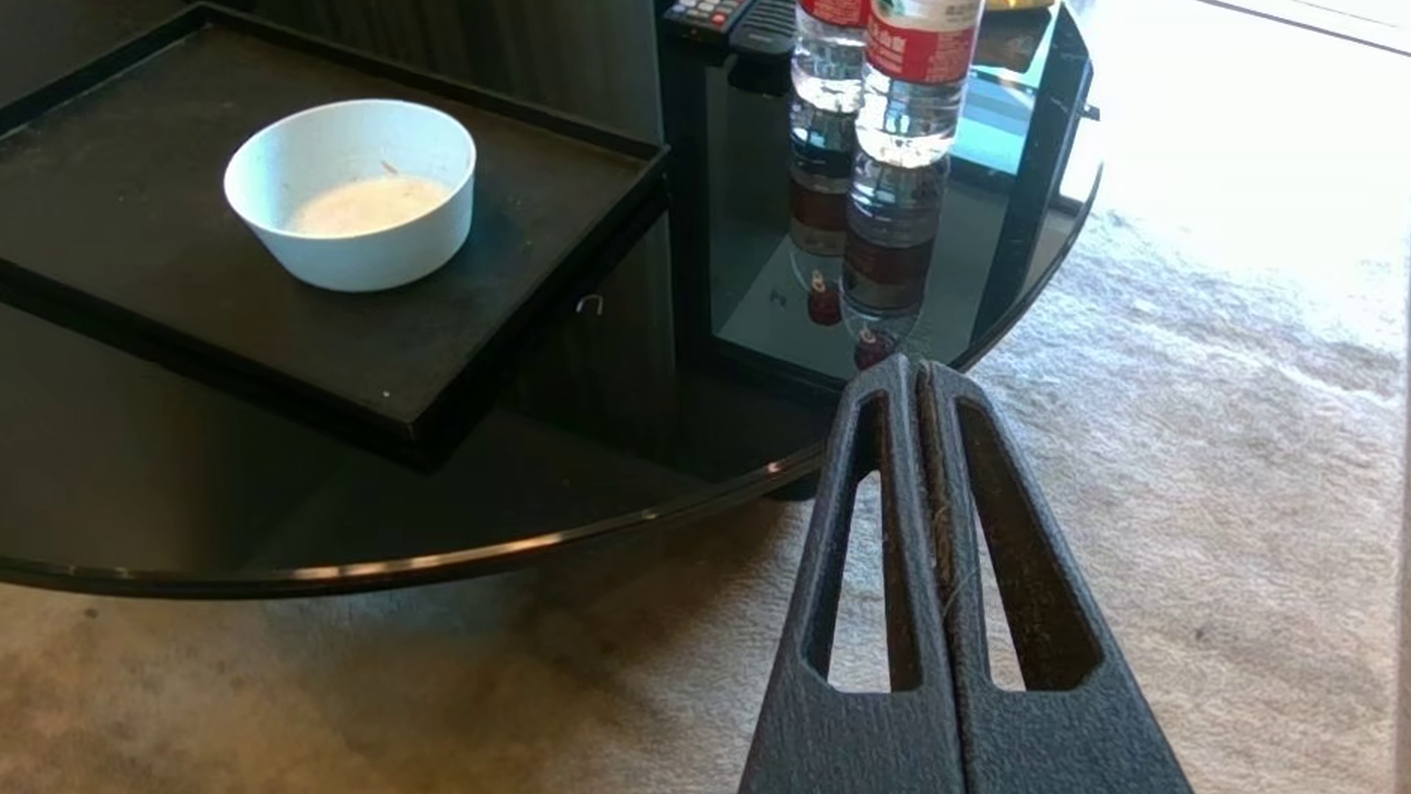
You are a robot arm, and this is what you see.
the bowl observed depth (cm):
54.2
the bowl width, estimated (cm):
12.0
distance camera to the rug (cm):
77.8
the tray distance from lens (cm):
51.8
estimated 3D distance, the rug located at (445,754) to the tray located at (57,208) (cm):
47.4
